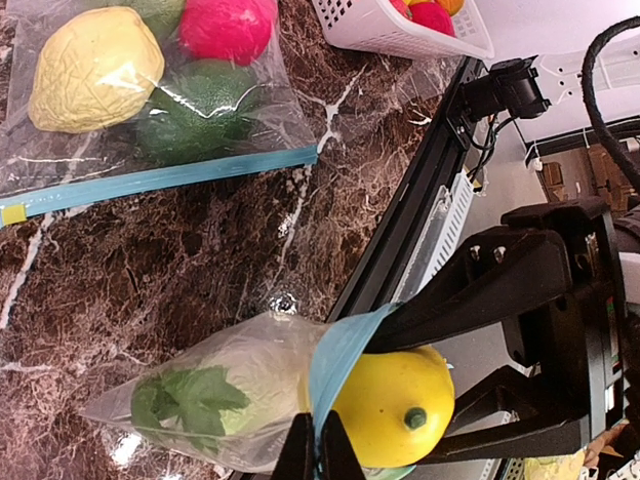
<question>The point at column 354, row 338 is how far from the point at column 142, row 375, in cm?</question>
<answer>15.8 centimeters</answer>
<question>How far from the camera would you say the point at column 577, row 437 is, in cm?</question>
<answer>10.0 centimeters</answer>
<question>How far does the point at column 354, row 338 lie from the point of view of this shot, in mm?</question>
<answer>119 millimeters</answer>
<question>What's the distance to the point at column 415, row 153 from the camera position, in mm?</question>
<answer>407 millimeters</answer>
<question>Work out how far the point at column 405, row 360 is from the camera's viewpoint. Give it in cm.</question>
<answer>11.6 centimeters</answer>
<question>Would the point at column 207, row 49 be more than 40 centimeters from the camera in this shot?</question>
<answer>Nope</answer>
